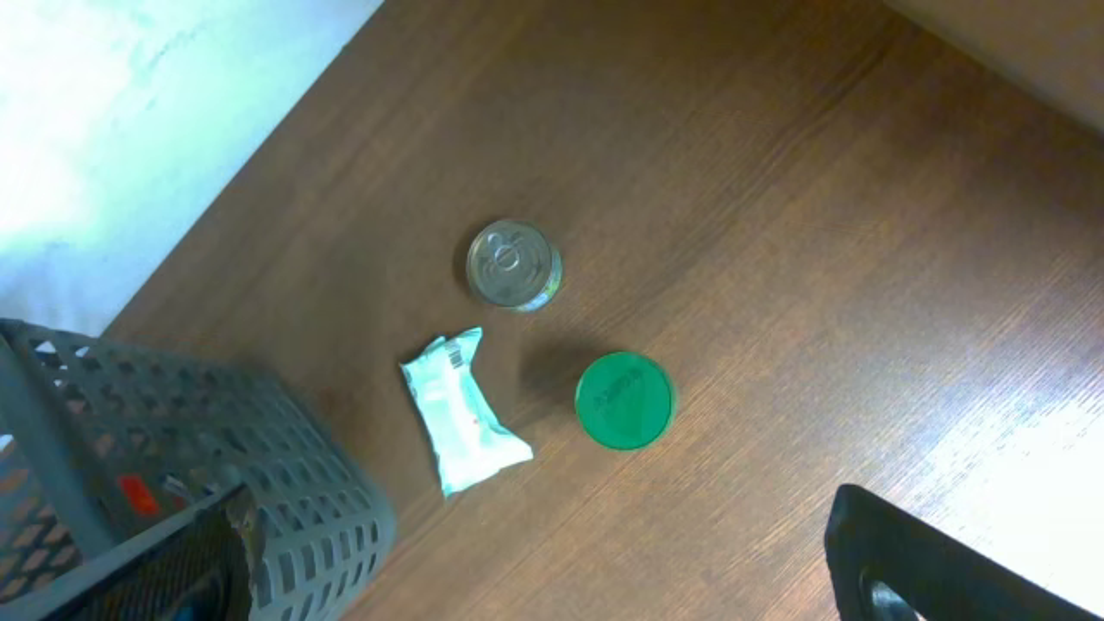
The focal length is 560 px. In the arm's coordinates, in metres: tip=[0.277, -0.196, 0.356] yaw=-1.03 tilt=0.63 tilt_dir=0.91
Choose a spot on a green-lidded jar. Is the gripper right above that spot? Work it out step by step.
Green-lidded jar: at (627, 397)
Going straight down, the gripper lands at: (659, 427)
Error right in the image ≈ -0.021 m
Error up in the image ≈ 0.020 m
Image right, in the arm's axes = (cos(yaw), sin(yaw)) = (cos(-1.03), sin(-1.03)) = (0.515, -0.857)
Image up, in the arm's axes = (-sin(yaw), cos(yaw)) = (0.857, 0.515)
Move = error right · image right + error up · image up = -0.021 · (0.515, -0.857) + 0.020 · (0.857, 0.515) = (0.006, 0.028) m
New position = tip + move = (0.277, -0.196) + (0.006, 0.028) = (0.283, -0.168) m
Distance to move = √(0.006² + 0.028²) = 0.029 m
Lined up (within 0.02 m)? 0.029 ≥ 0.02, so no
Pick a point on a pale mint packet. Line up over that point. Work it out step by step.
Pale mint packet: at (476, 447)
Going straight down, the gripper lands at: (659, 427)
Error right in the image ≈ -0.149 m
Error up in the image ≈ -0.021 m
Image right, in the arm's axes = (cos(yaw), sin(yaw)) = (cos(-1.03), sin(-1.03)) = (0.515, -0.857)
Image up, in the arm's axes = (-sin(yaw), cos(yaw)) = (0.857, 0.515)
Move = error right · image right + error up · image up = -0.149 · (0.515, -0.857) + (-0.021) · (0.857, 0.515) = (-0.095, 0.117) m
New position = tip + move = (0.277, -0.196) + (-0.095, 0.117) = (0.182, -0.079) m
Distance to move = √((-0.095)² + 0.117²) = 0.151 m
Lined up before the move (within 0.02 m)? 0.151 ≥ 0.02, so no
